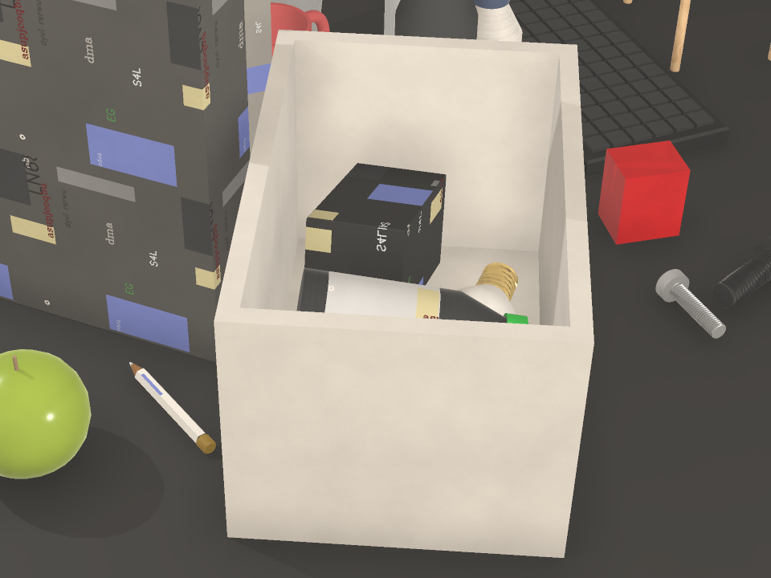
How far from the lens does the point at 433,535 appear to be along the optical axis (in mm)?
941

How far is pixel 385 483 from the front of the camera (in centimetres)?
91.5

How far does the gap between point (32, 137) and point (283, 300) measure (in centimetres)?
20.0

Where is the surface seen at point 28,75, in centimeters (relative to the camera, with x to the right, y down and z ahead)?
(-21.8, -13.0, 97.8)

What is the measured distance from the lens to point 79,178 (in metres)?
1.01

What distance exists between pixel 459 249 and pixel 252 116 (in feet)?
0.58

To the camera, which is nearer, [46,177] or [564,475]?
[564,475]

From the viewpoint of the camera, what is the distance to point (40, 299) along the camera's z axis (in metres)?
1.10

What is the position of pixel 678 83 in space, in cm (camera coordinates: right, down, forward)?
(24.2, -17.0, 132.5)

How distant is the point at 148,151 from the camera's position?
0.98 metres

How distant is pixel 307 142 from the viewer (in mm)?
1117

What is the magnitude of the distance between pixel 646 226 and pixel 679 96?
0.18 m

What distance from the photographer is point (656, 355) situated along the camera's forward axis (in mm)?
1086

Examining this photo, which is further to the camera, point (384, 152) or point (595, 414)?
point (384, 152)

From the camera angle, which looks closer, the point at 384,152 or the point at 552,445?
the point at 552,445

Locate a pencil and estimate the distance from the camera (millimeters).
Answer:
(173, 409), 1023 millimeters

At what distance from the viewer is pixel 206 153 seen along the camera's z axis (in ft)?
3.15

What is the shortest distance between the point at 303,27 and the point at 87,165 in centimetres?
31.7

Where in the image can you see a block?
[643, 192]
